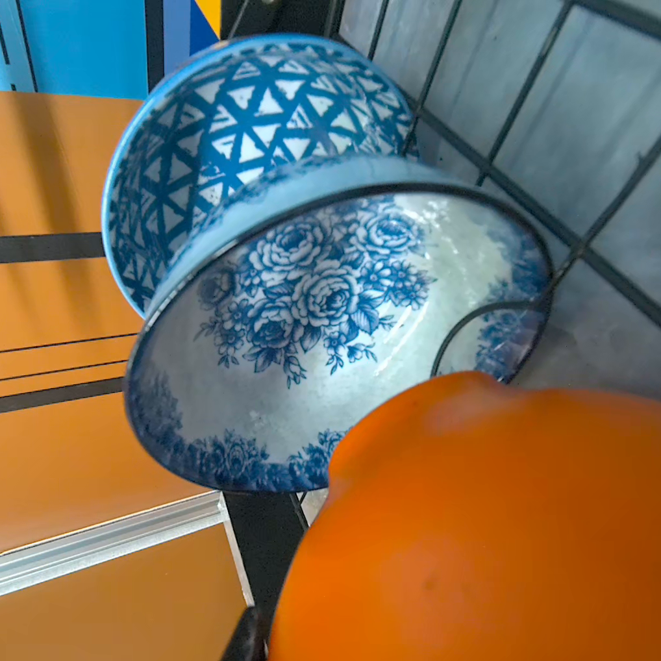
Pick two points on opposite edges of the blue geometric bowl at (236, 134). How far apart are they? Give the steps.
True size: about 9.2 cm
Edges: (103, 224), (369, 61)
Apparent size = sqrt((369 - 103)^2 + (224 - 61)^2) = 312 px
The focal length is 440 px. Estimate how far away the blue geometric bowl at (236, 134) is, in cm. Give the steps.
Depth = focal length * true size / apparent size = 440 * 9.2 / 312 = 13.0 cm
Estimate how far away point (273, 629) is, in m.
0.077
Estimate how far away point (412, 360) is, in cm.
16.5
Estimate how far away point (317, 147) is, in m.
0.150
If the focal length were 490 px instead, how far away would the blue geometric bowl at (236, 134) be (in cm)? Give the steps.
Depth = focal length * true size / apparent size = 490 * 9.2 / 312 = 14.4 cm
